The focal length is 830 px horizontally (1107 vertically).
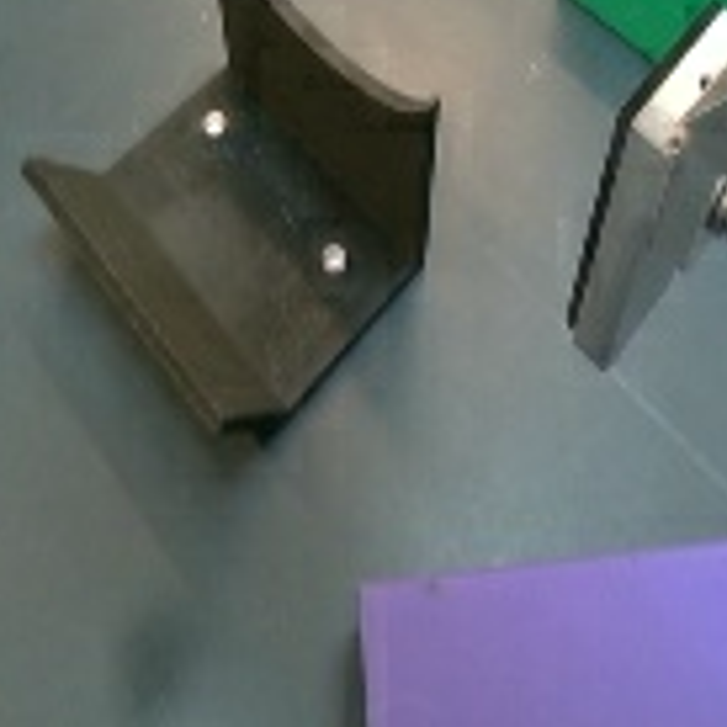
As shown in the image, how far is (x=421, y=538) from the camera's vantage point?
0.983 feet

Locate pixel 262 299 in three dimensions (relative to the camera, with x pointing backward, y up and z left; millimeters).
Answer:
(-327, 19, 40)

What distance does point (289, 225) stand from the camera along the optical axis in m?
0.341

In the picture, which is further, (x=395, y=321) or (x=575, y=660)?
(x=395, y=321)

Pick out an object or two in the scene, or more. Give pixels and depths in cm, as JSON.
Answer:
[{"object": "fixture", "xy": [241, 246], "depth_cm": 33.6}, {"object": "dark floor", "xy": [559, 474], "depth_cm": 30.9}]

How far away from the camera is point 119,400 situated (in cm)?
31.9

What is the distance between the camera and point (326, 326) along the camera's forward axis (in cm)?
32.4

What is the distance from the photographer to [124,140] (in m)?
0.366

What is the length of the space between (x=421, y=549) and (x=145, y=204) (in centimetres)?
15.6

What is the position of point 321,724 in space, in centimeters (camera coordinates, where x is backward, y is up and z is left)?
(-27.6, -8.7, 1.4)

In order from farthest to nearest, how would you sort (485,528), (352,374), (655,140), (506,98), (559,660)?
(506,98), (352,374), (485,528), (559,660), (655,140)

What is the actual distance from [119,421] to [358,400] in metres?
0.090

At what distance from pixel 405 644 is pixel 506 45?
23.3 cm

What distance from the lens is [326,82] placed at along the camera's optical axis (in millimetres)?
316

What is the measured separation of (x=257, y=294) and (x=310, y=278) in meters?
0.022

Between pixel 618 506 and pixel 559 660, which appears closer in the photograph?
pixel 559 660

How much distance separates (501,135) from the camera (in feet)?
1.211

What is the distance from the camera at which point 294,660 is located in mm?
284
